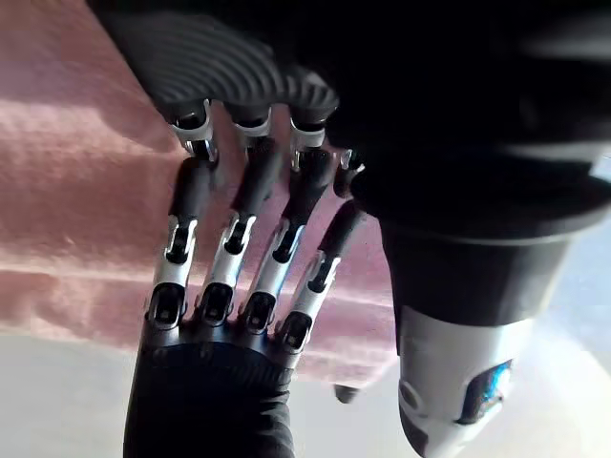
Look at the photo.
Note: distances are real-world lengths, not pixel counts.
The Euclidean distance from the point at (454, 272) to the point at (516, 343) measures 3.3 cm.
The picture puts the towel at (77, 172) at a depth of 15.9 cm.
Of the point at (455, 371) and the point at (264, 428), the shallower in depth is the point at (455, 371).
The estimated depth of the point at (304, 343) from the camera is 14.6 cm.
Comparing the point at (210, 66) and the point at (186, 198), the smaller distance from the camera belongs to the point at (210, 66).
